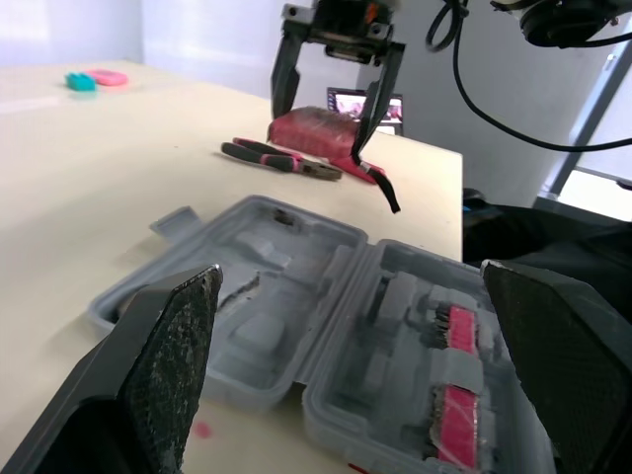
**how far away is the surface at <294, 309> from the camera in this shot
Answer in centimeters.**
24.3 cm

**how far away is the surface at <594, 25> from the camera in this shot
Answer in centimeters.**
27.3 cm

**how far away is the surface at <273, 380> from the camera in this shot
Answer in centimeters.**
19.3 cm

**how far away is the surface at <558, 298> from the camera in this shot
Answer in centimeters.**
7.3 cm

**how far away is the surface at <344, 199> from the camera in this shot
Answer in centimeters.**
43.1 cm

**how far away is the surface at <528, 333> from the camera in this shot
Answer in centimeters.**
8.3 cm

